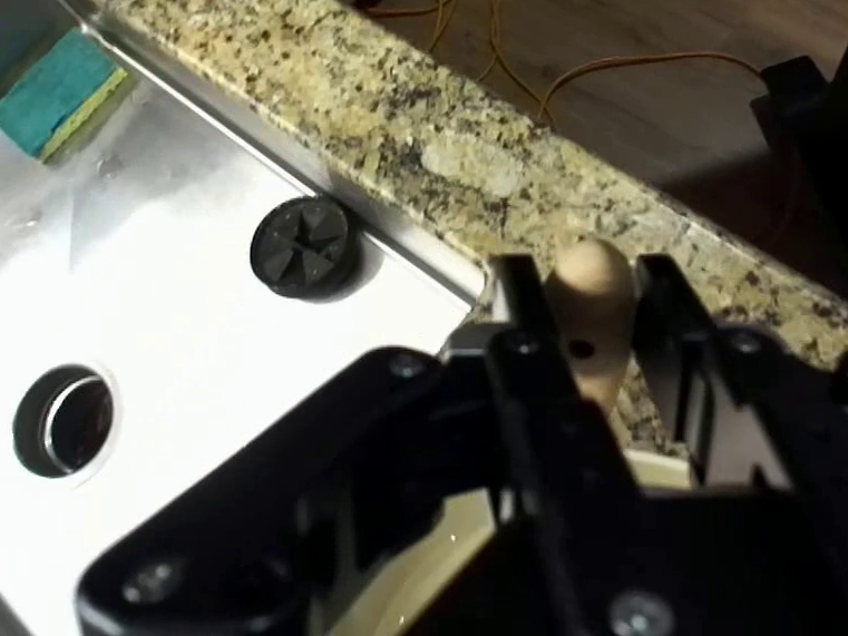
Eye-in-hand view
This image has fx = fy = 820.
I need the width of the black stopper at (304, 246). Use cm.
8.8 cm

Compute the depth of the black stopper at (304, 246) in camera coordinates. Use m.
0.630 m

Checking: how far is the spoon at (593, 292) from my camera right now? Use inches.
6.3 in

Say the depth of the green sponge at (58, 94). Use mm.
730 mm

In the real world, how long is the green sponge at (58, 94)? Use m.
0.112 m

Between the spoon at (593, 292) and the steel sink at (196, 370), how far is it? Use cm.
54.6 cm

